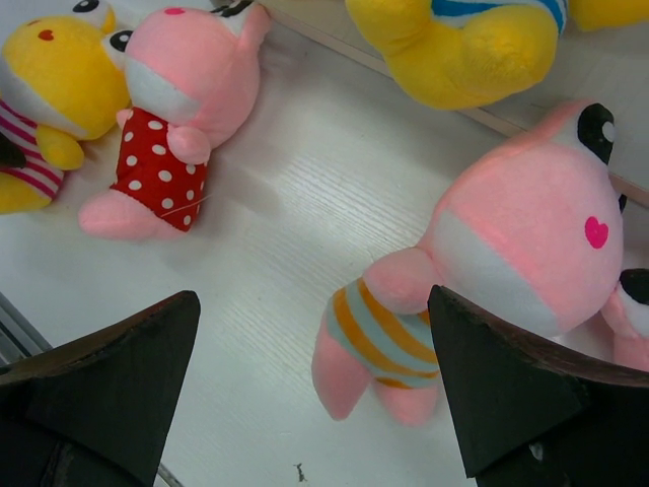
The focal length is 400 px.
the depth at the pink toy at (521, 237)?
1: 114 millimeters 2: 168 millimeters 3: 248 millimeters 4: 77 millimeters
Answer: 2
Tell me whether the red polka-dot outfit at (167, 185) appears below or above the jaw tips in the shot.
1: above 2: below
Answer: 1
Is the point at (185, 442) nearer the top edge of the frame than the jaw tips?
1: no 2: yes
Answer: 1
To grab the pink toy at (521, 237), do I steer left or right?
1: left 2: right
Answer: 2
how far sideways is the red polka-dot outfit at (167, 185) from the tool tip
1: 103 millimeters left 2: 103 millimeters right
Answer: 1
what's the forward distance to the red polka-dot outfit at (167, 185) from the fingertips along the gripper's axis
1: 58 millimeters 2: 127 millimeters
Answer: 2
